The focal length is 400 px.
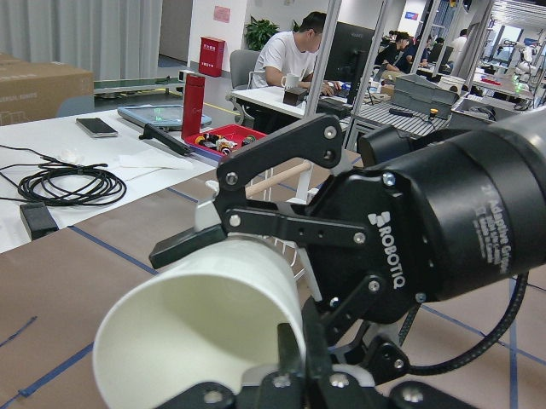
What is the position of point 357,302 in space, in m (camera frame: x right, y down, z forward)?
(0.039, 0.046, 0.188)

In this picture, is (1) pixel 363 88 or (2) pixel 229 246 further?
(1) pixel 363 88

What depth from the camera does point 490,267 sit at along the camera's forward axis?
17.4 centimetres

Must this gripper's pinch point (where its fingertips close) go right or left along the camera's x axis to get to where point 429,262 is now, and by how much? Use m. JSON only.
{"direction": "right", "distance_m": 0.058}

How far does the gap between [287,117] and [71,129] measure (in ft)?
3.83

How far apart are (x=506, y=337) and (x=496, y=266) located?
58.2cm

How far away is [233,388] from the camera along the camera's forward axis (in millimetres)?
190

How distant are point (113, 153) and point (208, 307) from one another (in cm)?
107.7

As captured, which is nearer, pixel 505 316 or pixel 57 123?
pixel 505 316

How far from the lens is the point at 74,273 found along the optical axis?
58.3cm

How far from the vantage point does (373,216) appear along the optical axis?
187 mm

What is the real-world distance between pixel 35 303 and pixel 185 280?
42.7cm

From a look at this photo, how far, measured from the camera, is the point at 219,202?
0.18 meters

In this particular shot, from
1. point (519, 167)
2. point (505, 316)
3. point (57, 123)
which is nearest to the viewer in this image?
point (519, 167)

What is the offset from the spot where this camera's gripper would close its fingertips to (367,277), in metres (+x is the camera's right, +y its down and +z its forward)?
(0.031, -0.024, 0.026)

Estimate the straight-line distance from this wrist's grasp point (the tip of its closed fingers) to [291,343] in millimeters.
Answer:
23

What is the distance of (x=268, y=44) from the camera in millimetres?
2595

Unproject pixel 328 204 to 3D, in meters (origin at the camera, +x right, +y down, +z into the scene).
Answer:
(0.025, -0.001, 0.185)

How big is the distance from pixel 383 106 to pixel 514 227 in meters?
2.24

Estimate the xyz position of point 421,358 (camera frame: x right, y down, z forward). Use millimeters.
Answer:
(212, 220, 571)

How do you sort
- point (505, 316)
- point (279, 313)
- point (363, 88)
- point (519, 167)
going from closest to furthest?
point (519, 167)
point (279, 313)
point (505, 316)
point (363, 88)

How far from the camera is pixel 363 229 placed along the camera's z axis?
0.18 meters

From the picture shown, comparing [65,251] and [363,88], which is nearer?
[65,251]

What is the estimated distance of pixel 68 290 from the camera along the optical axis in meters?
0.55

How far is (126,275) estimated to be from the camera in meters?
0.60

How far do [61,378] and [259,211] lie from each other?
387 millimetres

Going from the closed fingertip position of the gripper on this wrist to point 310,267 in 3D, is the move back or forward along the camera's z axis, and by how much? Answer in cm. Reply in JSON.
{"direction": "forward", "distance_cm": 3.0}
